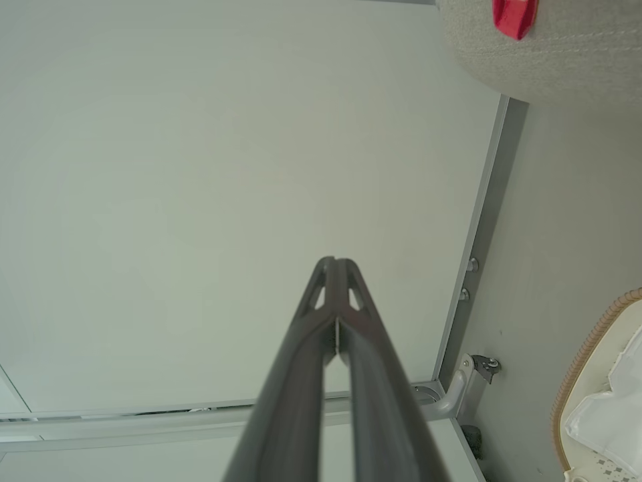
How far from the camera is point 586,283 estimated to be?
0.53 meters

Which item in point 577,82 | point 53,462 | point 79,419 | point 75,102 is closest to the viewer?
point 577,82

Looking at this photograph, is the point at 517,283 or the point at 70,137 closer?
the point at 70,137

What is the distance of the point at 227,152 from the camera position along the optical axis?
622mm

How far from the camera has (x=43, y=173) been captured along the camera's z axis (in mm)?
598

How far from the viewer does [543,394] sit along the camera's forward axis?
0.63m

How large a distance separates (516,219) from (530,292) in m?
0.16

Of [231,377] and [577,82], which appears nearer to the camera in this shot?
[577,82]

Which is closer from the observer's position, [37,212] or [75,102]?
[75,102]

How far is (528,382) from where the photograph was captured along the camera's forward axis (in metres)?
0.68

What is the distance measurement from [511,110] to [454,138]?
0.463 feet

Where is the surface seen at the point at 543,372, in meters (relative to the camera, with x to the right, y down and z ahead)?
(0.439, 0.260, 0.635)

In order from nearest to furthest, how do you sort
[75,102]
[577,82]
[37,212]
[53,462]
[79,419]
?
[577,82] → [75,102] → [37,212] → [53,462] → [79,419]

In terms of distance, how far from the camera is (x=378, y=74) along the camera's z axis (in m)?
0.58

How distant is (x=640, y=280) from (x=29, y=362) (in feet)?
4.13

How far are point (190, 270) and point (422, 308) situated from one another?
575 millimetres

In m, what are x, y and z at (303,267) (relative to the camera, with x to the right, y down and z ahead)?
(-0.040, 0.061, 0.754)

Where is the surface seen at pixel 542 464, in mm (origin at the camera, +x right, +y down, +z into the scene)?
(443, 448, 636)

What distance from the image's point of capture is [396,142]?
2.106ft

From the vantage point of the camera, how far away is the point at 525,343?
686 mm

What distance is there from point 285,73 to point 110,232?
466 mm

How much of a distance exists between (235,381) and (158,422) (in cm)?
21.0

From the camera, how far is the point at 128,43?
524 mm
